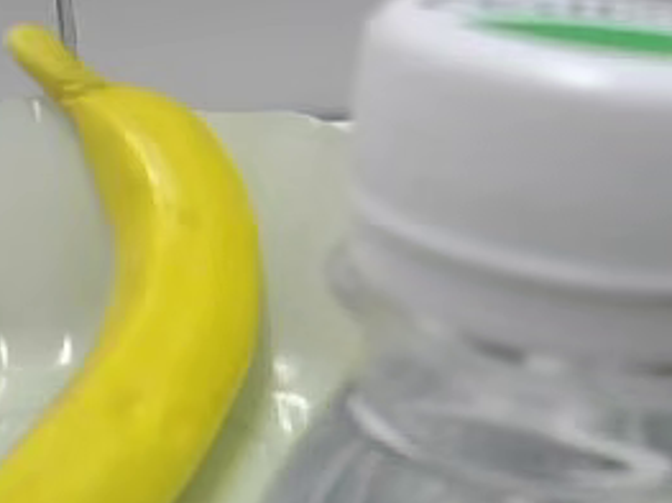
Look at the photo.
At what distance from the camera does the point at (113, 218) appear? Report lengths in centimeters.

32.2cm

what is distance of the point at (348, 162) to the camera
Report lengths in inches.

12.8in

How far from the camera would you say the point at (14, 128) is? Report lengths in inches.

13.1in

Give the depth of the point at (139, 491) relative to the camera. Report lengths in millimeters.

258mm

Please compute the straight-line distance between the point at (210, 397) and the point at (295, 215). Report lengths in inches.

2.6in

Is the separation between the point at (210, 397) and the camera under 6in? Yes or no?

No

